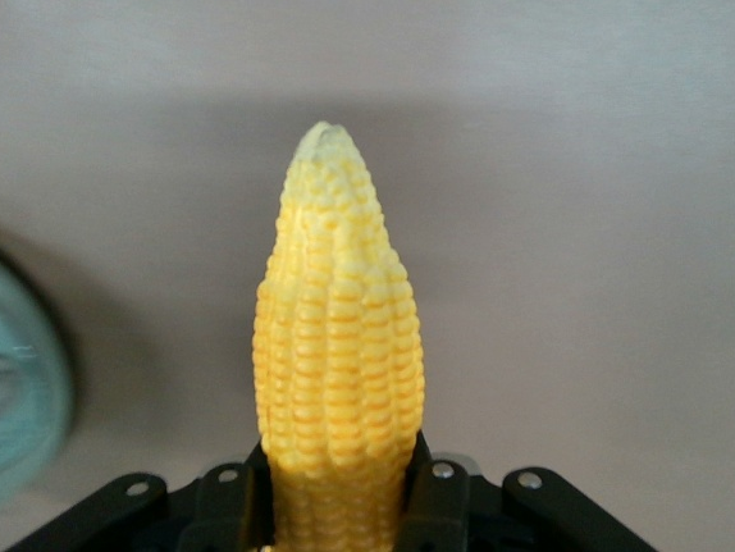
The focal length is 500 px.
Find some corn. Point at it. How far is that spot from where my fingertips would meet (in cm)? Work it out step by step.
Where the fingertips would meet: pixel (348, 427), depth: about 16.4 cm
Corn: pixel (336, 340), depth: about 11.4 cm
Ahead = object depth - fingertip depth = 11.4 - 16.4 = -5.0 cm
Right of the fingertips: about 0.1 cm
Down from the fingertips: about -3.8 cm
Distance = sqrt(ahead^2 + right^2 + down^2) = sqrt((-5.0)^2 + 0.1^2 + (-3.8)^2) = 6.3 cm
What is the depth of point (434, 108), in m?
0.29
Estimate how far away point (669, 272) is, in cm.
29.3
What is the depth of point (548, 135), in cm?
28.2
